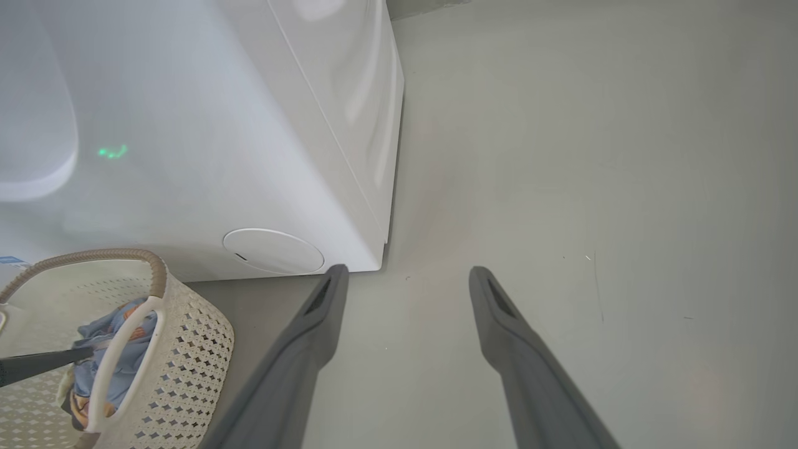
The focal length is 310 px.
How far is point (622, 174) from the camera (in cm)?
38.1
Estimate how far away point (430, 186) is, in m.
0.450
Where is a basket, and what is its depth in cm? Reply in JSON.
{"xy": [187, 350], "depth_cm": 30.4}
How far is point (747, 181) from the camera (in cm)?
33.4
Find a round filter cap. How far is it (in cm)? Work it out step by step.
Location: (274, 251)
Edge pixels: (224, 238), (323, 264)
Size in pixels = sqrt((323 - 224)^2 + (264 - 238)^2) = 102 px
Physical size: about 10.6 cm
Distance from the camera = focal length * physical size / size in pixels = 310 * 10.6 / 102 = 32.2 cm
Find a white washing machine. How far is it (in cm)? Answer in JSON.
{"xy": [187, 156], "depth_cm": 22.2}
